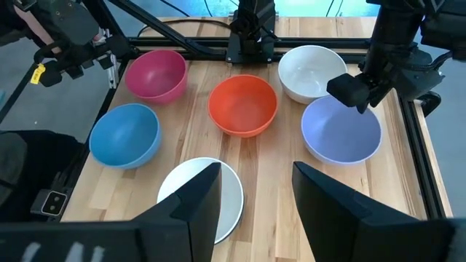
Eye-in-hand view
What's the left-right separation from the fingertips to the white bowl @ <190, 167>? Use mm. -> Left: 99 mm.
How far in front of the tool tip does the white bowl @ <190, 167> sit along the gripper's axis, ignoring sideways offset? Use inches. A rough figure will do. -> 12 in.
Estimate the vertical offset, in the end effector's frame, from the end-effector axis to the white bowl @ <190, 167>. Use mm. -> Down: 165 mm.
